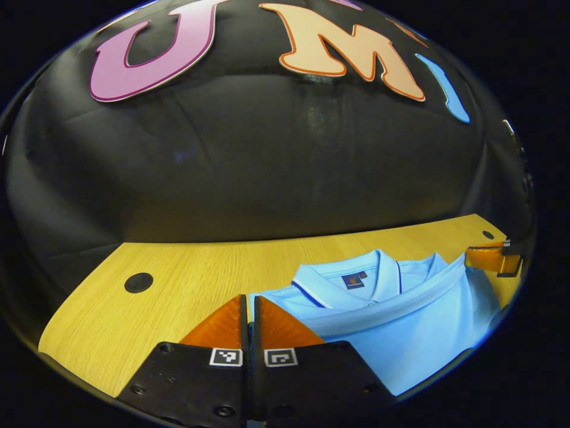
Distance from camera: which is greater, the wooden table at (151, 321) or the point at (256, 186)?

the point at (256, 186)

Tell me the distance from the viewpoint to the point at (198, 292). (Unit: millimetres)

Depth: 218mm.

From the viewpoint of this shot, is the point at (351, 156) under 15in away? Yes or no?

Yes.

